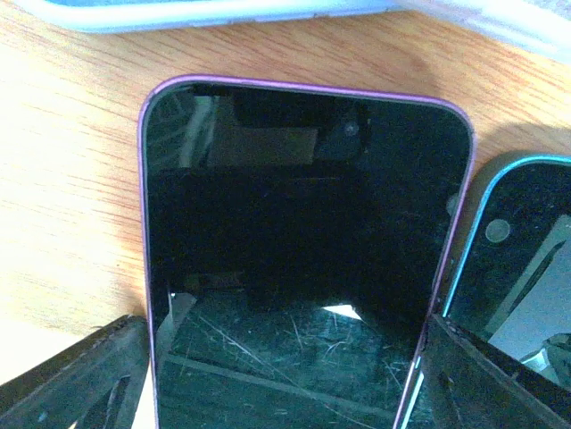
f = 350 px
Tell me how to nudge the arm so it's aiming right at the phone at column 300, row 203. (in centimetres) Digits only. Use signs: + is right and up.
0.3, 3.9

